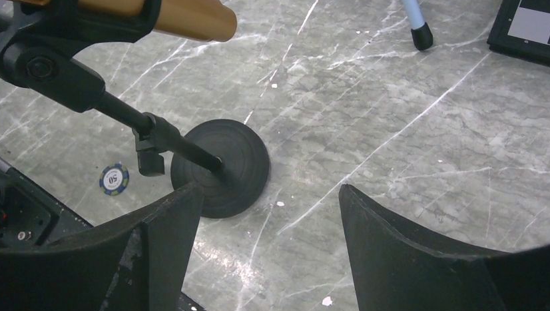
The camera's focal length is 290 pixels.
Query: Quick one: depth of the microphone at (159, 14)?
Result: Approx. 5.6 in
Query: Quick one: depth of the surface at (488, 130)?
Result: Approx. 11.5 in
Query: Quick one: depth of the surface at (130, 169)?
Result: Approx. 14.4 in
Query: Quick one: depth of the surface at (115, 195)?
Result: Approx. 14.1 in
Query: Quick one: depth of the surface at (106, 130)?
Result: Approx. 15.2 in
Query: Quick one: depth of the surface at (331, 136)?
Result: Approx. 12.7 in
